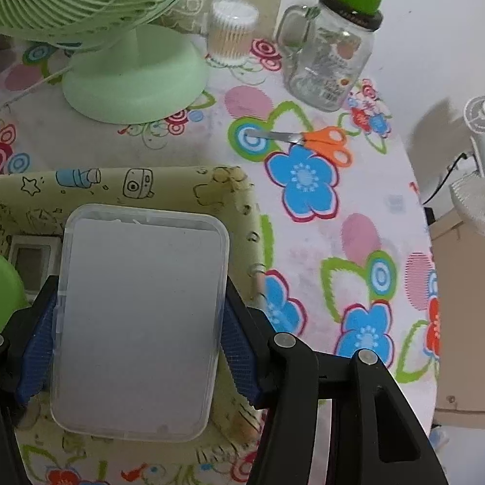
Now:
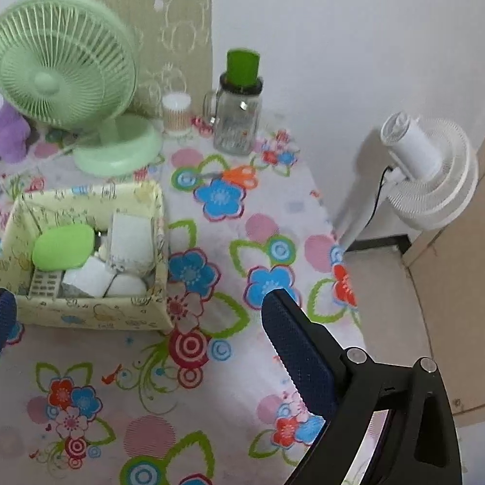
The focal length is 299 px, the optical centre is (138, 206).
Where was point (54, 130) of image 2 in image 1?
[36, 45]
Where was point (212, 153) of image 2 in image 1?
[285, 99]
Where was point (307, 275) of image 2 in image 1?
[404, 316]
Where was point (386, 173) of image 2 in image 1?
[460, 160]
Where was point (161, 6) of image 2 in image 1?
out of view
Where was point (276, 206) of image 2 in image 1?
[376, 202]
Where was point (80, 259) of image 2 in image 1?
hidden
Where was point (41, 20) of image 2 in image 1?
out of view
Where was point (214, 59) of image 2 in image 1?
out of view
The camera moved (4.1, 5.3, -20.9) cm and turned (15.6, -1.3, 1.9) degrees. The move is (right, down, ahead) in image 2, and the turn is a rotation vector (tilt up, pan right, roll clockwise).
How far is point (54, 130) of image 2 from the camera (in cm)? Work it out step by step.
In image 1: (36, 45)
Lens distortion: too large to triangulate
Depth by eye ≈ 65.3 cm
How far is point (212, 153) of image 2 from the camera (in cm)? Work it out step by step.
In image 1: (285, 99)
Lens distortion: too large to triangulate
Depth by eye ≈ 53.8 cm
